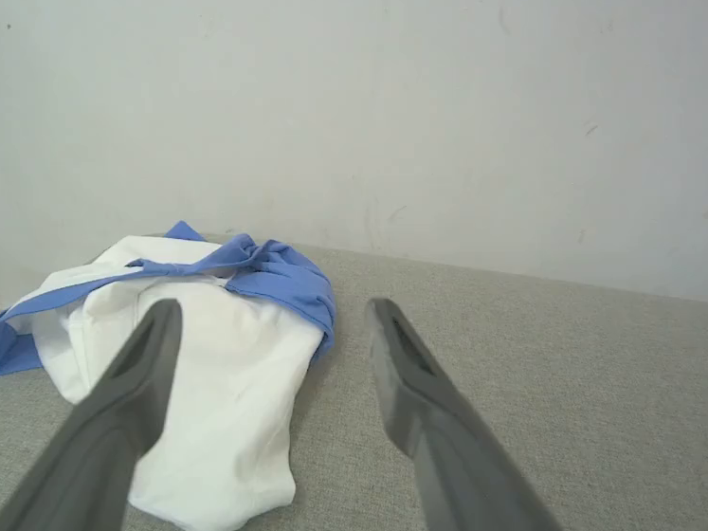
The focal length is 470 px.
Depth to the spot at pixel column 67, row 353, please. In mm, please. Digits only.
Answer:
286
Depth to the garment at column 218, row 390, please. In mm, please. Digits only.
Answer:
269
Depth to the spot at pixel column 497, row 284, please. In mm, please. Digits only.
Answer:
452
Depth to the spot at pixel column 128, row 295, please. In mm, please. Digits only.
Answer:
295
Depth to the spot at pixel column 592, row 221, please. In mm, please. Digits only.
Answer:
607
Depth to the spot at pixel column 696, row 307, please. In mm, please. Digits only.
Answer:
449
